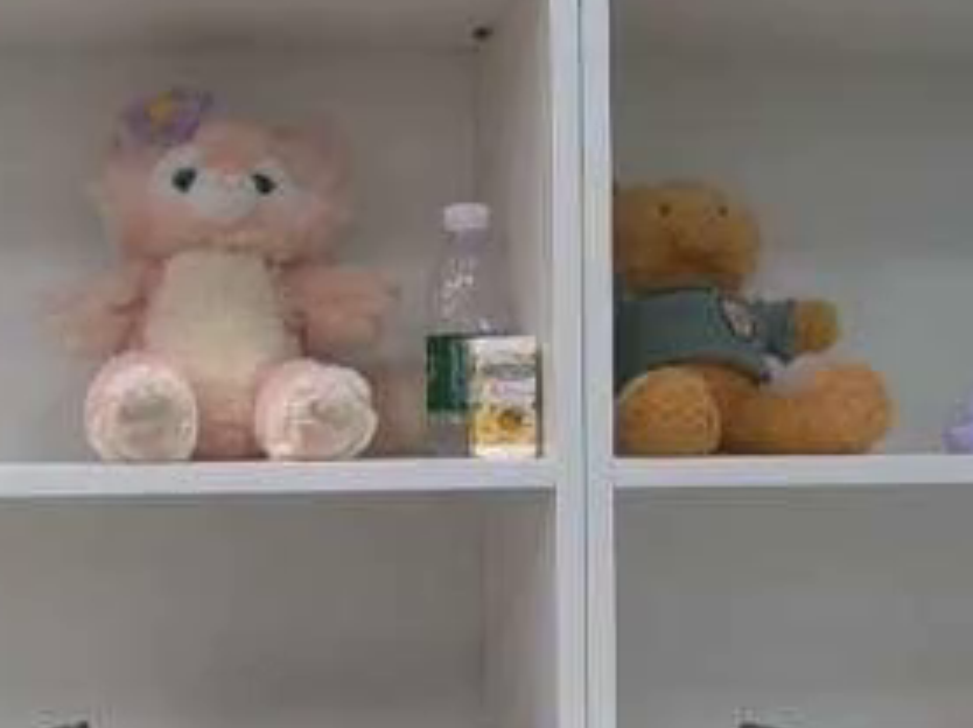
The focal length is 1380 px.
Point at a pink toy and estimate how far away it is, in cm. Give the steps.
Location: (215, 323)
Edge pixels: (110, 276), (379, 276)
Size in the image = 379 − 110 = 269 px
Physical size ≈ 19.0 cm
Distance from the camera = focal length × physical size / size in the image = 1380 × 19.0 / 269 = 97.5 cm
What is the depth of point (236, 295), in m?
0.955
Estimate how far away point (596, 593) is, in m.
0.877
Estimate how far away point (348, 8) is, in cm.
98.6
